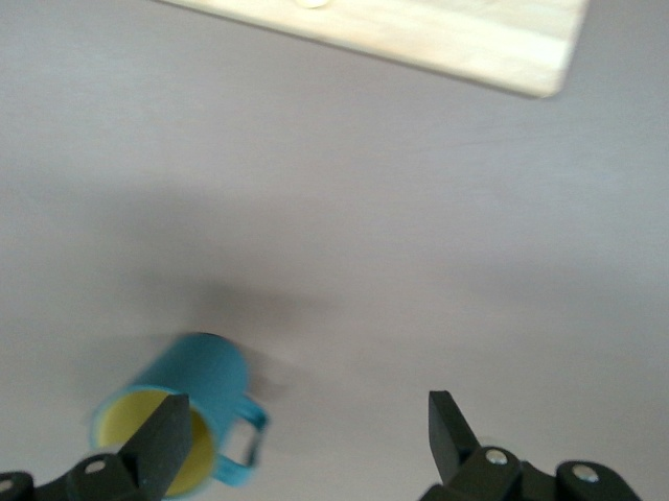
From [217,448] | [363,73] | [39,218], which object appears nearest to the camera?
[217,448]

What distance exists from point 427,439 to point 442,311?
0.379 ft

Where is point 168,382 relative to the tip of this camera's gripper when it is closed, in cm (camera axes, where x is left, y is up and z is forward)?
(9.6, -2.3, 9.1)

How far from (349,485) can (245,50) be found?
0.374 metres

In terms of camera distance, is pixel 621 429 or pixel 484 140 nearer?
pixel 484 140

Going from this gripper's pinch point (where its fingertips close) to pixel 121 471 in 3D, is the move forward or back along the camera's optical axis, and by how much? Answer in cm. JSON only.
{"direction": "back", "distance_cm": 6.2}

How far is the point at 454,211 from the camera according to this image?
1.040ft

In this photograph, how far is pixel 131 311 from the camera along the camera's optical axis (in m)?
0.330

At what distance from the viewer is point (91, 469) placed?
102 millimetres

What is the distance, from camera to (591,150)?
308 mm

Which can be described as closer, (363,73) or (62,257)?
(363,73)

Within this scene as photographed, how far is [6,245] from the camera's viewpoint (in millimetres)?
325

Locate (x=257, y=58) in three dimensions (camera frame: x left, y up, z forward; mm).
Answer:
(58, 142, 296)

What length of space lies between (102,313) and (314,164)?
0.697ft

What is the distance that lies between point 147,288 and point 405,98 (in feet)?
0.826

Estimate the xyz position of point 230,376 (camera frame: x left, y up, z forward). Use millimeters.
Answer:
(79, -92, 298)

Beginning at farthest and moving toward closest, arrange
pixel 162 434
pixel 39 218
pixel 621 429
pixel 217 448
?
pixel 621 429 > pixel 39 218 > pixel 217 448 > pixel 162 434

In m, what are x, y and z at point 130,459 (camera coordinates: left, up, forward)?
(0.058, -0.058, 0.112)

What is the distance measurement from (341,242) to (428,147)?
9.9 cm

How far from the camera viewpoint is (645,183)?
0.311m

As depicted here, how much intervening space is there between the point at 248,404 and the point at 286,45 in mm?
278

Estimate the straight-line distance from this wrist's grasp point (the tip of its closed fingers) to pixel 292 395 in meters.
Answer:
0.195

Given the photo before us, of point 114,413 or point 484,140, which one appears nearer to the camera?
point 114,413

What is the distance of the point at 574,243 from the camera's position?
1.051 feet

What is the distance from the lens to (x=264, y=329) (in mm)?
336

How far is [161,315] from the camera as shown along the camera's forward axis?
331 mm

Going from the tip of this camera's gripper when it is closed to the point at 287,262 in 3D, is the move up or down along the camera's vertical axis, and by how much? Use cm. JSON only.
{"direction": "up", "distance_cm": 5.1}
